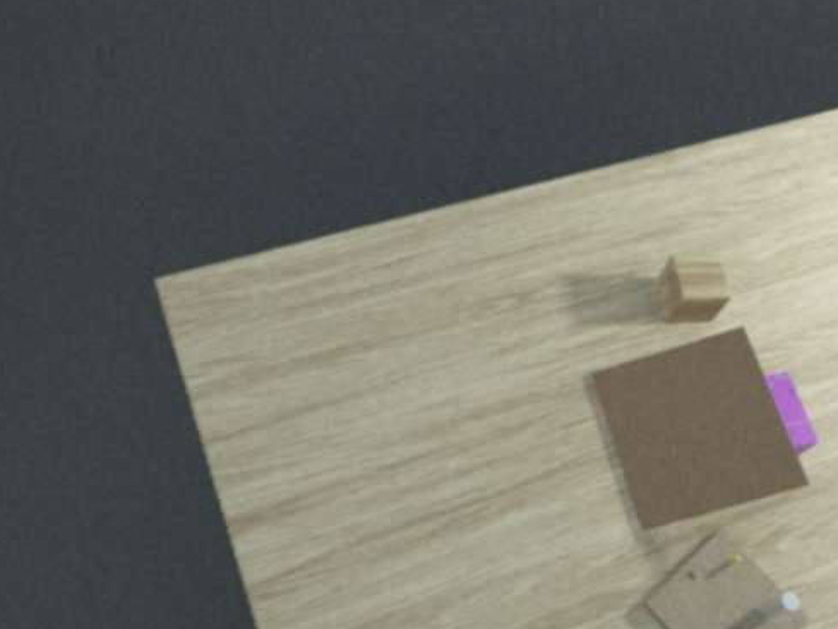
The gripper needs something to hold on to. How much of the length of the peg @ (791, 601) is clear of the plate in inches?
~1.7 inches
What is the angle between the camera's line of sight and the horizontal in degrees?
~60 deg
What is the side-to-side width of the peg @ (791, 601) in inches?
~0.5 inches
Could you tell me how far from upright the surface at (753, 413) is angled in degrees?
~65 deg
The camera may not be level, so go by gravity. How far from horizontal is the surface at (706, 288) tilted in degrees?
~1 deg
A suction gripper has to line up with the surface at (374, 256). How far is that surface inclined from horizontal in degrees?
~0 deg
